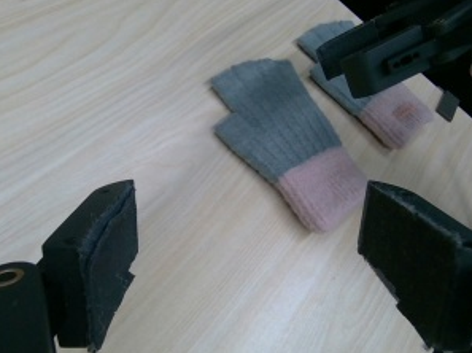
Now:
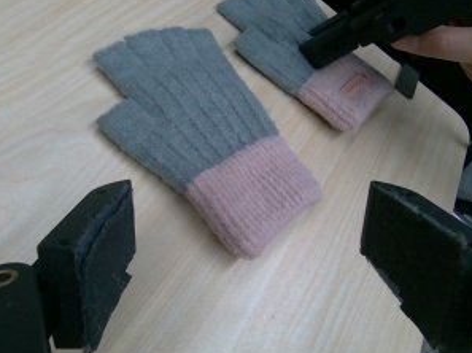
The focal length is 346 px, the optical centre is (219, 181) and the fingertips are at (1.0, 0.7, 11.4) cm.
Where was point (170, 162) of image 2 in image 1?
[267, 161]
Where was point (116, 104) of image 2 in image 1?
[226, 116]
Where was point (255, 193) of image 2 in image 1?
[325, 187]
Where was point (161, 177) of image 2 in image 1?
[258, 171]
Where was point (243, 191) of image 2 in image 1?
[318, 185]
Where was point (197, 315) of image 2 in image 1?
[281, 272]
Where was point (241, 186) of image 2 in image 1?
[316, 181]
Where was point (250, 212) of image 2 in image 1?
[323, 200]
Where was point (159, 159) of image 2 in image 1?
[259, 158]
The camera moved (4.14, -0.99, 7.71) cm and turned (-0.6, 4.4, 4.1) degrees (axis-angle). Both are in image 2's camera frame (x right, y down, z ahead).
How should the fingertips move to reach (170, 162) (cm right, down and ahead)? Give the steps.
Match in image 1: (267, 161)
Lens distortion: small
Without the rotation = (267, 161) rotated by (0.6, -4.4, -4.1) degrees = (239, 155)
Parallax in x = 239 - 170 = 69 px
Pixels from centre = 239 - 219 = 20 px
Depth = (focal length * move right - pixels from centre * move ahead) / parallax = (346 * 4.14 - 20 * 7.71) / 69 = (1432.44 - 154.2) / 69 = 1278.24 / 69 = 18.5 cm
Right of the camera = (x - centre x) * depth / focal length = (170 - 219) * 18.5 / 346 = -2.6 cm
Down from the camera = (y - centre y) * depth / focal length = (162 - 181) * 18.5 / 346 = -1.0 cm
From the fingertips = (right, down, depth) - fingertips = (-2.6, -1.0, 18.5) - (1.0, 0.7, 11.4) = (-3.6, -1.7, 7.1) cm
Would closing now pinch that exact spot? no
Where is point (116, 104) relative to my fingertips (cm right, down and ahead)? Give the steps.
Match in image 1: (226, 116)
Lens distortion: small
Without the rotation = (226, 116) rotated by (0.6, -4.4, -4.1) degrees = (195, 113)
Parallax in x = 195 - 116 = 79 px
Pixels from centre = 195 - 219 = -24 px
Depth = (focal length * move right - pixels from centre * move ahead) / parallax = (346 * 4.14 - (-24) * 7.71) / 79 = (1432.44 - (-185.04)) / 79 = 1617.48 / 79 = 20.5 cm
Right of the camera = (x - centre x) * depth / focal length = (116 - 219) * 20.5 / 346 = -6.1 cm
Down from the camera = (y - centre y) * depth / focal length = (104 - 181) * 20.5 / 346 = -4.6 cm
From the fingertips = (right, down, depth) - fingertips = (-6.1, -4.6, 20.5) - (1.0, 0.7, 11.4) = (-7.1, -5.3, 9.1) cm
Would closing now pinch that exact spot? no
